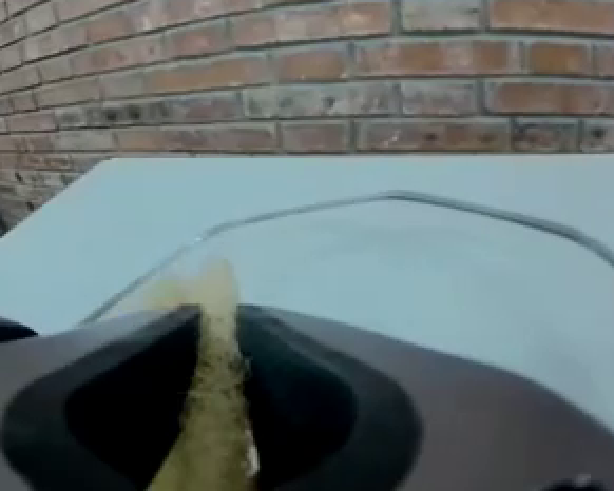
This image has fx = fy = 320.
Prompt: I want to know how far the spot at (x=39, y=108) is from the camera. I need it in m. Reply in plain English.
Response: The camera sees the spot at (x=39, y=108) at a depth of 0.525 meters.

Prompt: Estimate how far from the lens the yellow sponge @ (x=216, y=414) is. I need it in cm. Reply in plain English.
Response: Along the camera's viewing axis, the yellow sponge @ (x=216, y=414) is 10.7 centimeters out.

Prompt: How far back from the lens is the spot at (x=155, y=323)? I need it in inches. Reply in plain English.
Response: Relative to the camera, the spot at (x=155, y=323) sits at a depth of 3.8 inches.

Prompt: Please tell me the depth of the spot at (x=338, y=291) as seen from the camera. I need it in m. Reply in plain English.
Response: The spot at (x=338, y=291) sits 0.256 meters from the camera.

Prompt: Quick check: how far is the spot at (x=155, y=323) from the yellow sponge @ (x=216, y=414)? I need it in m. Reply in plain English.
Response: The 3D distance between the spot at (x=155, y=323) and the yellow sponge @ (x=216, y=414) comes to 0.039 meters.

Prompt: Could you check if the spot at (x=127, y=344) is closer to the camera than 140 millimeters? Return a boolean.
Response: True

